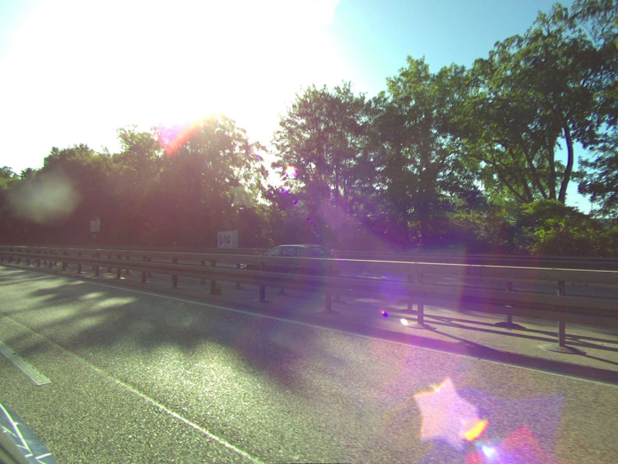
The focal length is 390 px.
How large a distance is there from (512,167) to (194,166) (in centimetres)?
2683

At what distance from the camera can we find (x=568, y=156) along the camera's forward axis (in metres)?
25.1

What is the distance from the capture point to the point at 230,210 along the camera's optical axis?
1596 inches

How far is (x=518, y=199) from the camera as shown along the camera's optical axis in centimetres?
2725

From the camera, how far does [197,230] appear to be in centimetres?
3792

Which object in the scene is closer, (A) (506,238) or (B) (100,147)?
(A) (506,238)

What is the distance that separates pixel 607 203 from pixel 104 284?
22.9m

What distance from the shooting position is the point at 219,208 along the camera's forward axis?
3722 cm

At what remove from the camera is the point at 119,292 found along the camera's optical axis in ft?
35.4

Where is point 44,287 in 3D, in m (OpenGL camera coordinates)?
(-8.41, -1.70, -12.48)

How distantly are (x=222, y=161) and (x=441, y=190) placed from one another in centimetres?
1940

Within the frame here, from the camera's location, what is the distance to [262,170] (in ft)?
130

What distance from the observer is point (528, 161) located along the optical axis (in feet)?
85.0

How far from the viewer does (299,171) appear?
33893 mm

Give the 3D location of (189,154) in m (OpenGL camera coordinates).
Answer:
(-11.60, 7.39, -37.87)

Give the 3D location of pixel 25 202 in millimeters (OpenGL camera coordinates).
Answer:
(-45562, 4707, -62981)

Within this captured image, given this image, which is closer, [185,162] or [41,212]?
[185,162]

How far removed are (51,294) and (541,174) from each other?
90.9 ft

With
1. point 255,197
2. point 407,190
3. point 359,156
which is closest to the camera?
point 407,190

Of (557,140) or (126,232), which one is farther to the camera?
(126,232)

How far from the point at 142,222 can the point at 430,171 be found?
4271 centimetres

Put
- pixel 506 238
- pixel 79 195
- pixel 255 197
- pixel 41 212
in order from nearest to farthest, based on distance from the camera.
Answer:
1. pixel 506 238
2. pixel 255 197
3. pixel 79 195
4. pixel 41 212

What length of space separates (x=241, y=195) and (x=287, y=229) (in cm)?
940
